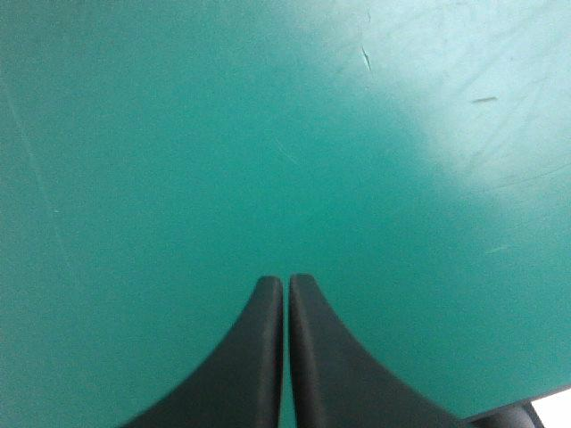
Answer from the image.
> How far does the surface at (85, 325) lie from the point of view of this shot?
24.8 centimeters.
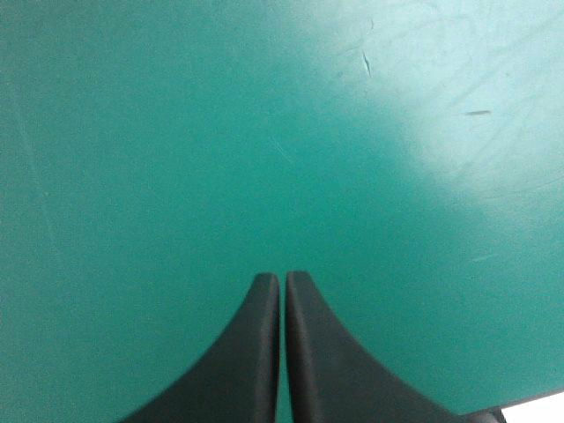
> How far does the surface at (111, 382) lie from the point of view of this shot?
24.7 centimeters.
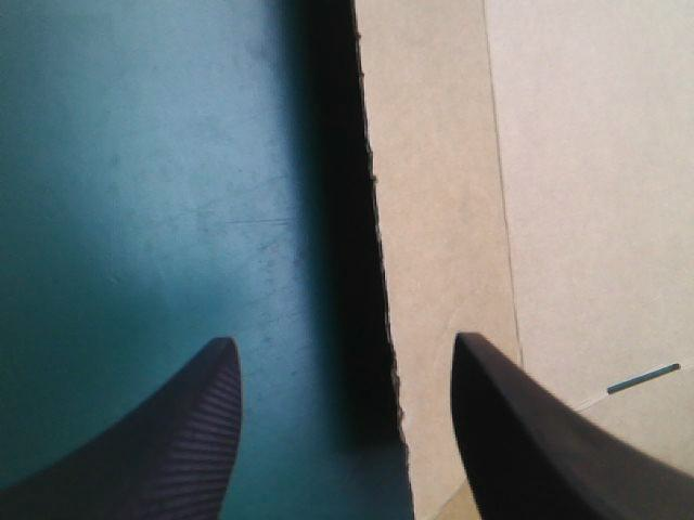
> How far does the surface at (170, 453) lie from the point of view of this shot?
7.6 centimeters.
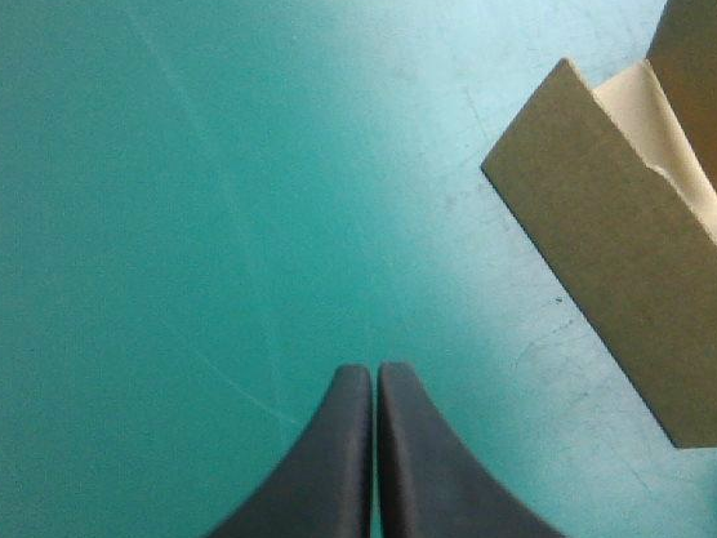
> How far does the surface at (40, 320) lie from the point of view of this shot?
39.6 centimeters.
